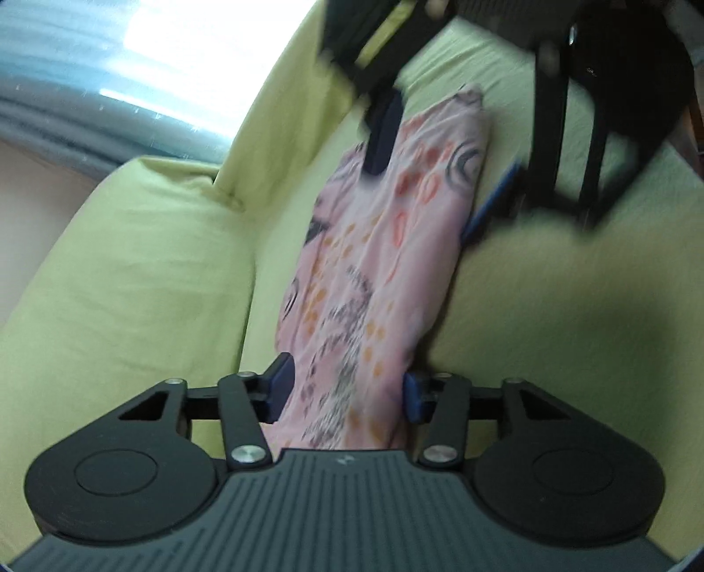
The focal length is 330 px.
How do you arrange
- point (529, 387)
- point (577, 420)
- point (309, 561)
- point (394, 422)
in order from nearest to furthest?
point (309, 561)
point (577, 420)
point (529, 387)
point (394, 422)

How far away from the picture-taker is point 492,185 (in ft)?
0.509

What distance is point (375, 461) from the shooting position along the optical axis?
0.060m

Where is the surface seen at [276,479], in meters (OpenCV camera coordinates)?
(-0.013, 0.036, 0.054)

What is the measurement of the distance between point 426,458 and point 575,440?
3.5cm

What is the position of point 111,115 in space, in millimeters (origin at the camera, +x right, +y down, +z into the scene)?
(-791, -586, 768)

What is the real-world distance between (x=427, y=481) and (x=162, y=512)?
0.048 m

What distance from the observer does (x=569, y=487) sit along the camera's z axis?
4.2cm

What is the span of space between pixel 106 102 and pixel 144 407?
1206mm

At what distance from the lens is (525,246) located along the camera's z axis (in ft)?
0.406

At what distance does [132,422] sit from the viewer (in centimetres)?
6.3

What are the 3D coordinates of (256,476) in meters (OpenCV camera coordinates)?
(-0.017, 0.036, 0.054)

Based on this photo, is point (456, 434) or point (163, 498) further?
point (456, 434)

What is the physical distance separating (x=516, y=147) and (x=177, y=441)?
7.39 inches

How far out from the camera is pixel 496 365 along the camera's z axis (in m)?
0.121

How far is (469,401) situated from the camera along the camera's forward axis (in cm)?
8.8

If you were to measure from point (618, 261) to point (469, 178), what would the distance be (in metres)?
0.094

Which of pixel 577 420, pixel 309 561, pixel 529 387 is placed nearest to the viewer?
pixel 309 561

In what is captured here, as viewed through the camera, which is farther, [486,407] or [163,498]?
[486,407]

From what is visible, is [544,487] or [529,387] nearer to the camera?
[544,487]

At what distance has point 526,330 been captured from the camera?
0.372ft

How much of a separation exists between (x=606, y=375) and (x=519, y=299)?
5.0 cm

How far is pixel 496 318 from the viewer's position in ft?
0.420
